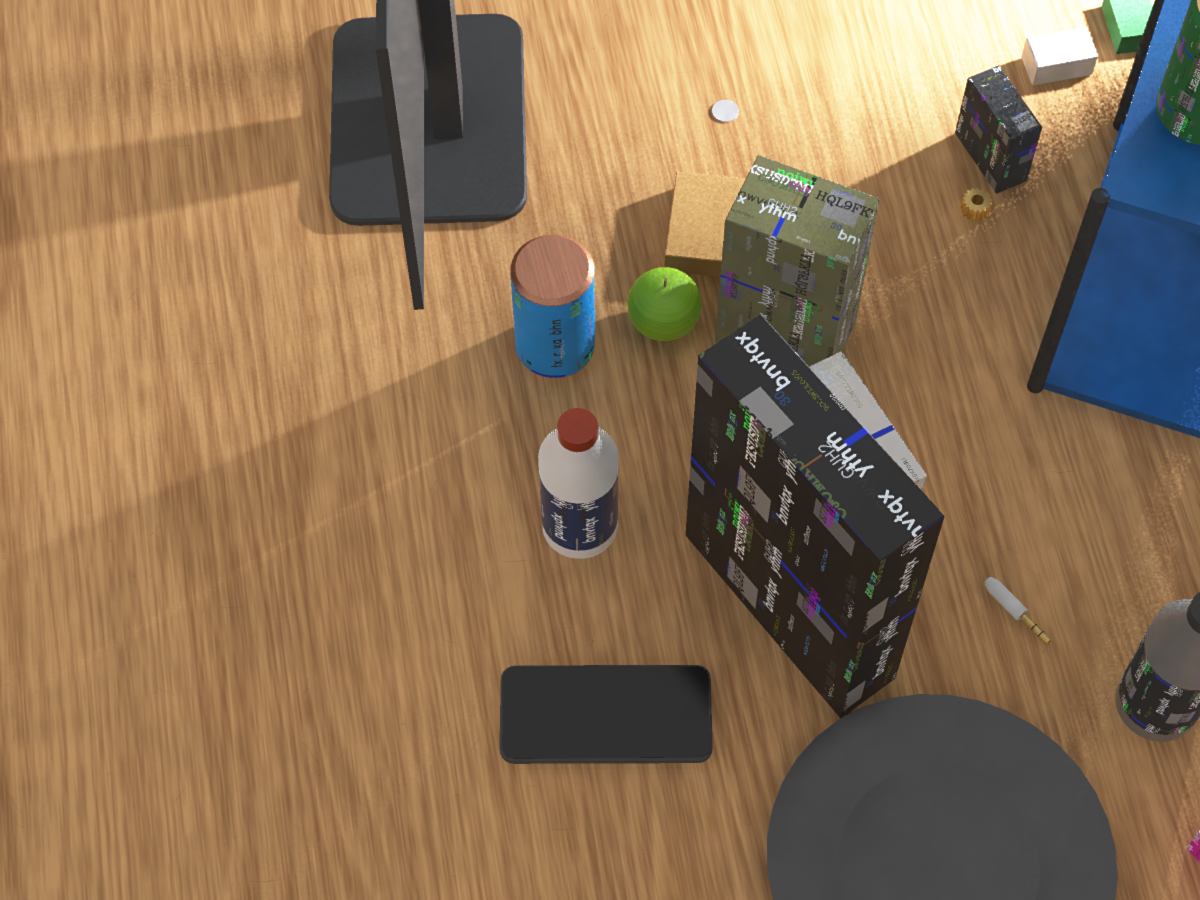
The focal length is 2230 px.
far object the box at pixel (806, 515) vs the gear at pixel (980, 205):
The gear.
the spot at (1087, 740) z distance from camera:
1.69 m.
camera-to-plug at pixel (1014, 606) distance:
1.73 m.
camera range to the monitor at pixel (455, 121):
1.92 m.
